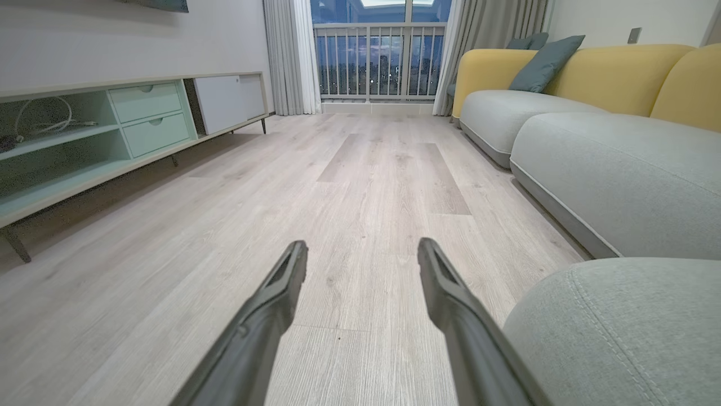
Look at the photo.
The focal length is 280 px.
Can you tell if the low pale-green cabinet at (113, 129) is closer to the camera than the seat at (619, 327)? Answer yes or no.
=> No
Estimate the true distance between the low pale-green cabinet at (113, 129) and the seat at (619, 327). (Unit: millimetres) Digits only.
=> 1697
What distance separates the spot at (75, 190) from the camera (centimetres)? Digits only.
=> 102.7
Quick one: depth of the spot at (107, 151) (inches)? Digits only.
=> 49.9
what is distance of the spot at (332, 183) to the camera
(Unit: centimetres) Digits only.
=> 153.4
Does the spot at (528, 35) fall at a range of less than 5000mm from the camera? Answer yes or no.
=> Yes
